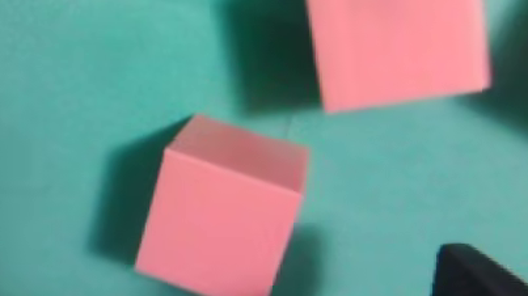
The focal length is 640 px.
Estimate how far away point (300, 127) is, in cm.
16.0
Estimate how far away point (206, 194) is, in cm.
13.1
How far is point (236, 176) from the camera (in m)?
0.13
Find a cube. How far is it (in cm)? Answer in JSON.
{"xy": [231, 184], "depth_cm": 12.9}
